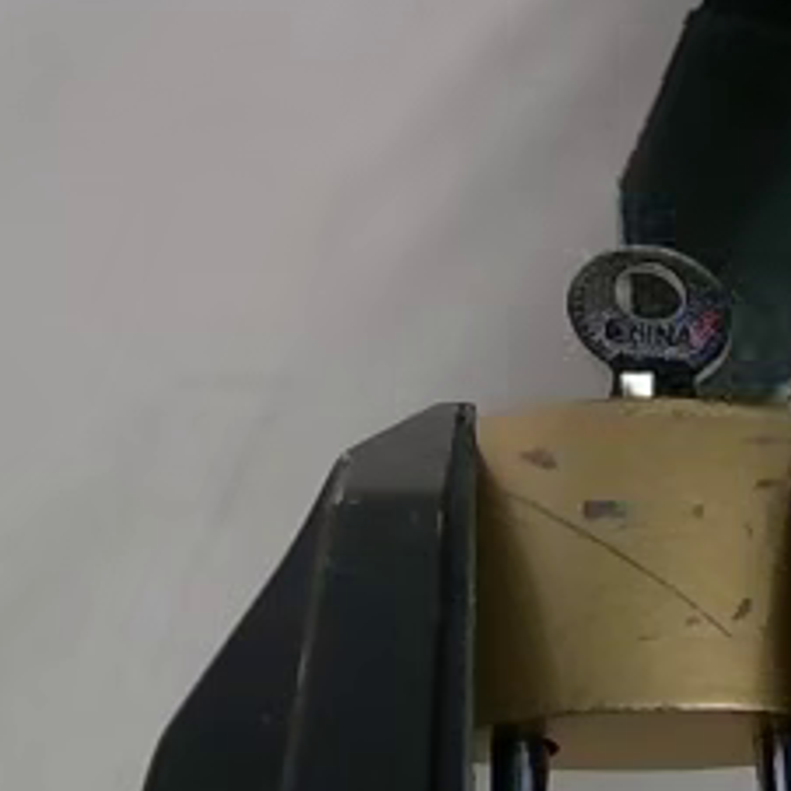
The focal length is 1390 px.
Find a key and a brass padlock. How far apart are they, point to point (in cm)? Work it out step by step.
Key: at (645, 313), depth ~ 10.5 cm
Brass padlock: at (638, 558), depth ~ 8.8 cm
Offset across the image ~ 1.6 cm
Depth offset = 10.5 - 8.8 = 1.7 cm
Distance = sqrt(offset across the image**2 + depth offset**2) = sqrt(1.6**2 + 1.7**2) = 2.3 cm
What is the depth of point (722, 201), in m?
0.114
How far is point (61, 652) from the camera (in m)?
0.194
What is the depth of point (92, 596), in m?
0.199
